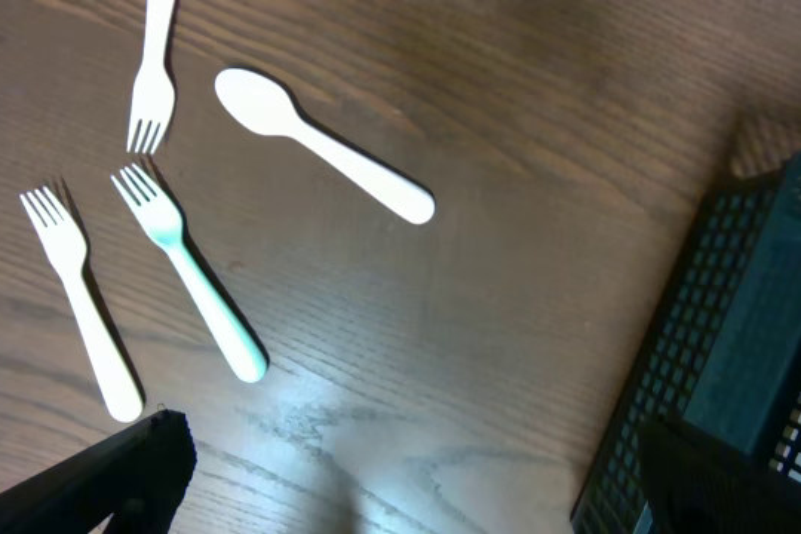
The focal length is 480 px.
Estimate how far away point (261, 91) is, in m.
0.310
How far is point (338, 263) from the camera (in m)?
0.325
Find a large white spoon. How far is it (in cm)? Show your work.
Pixel: (255, 101)
Endpoints: (217, 76), (429, 217)
Size in pixels = √((429 − 217)² + (217 − 76)²) = 255 px
Real size ≈ 16.5 cm
Depth = focal length × real size ÷ size in pixels = 480 × 16.5 ÷ 255 = 31.1 cm
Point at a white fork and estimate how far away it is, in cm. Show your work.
Pixel: (157, 214)
Endpoints: (128, 168), (260, 378)
Size in pixels = √((260 − 128)² + (378 − 168)²) = 248 px
Real size ≈ 16.4 cm
Depth = focal length × real size ÷ size in pixels = 480 × 16.4 ÷ 248 = 31.7 cm
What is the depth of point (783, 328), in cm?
32.8
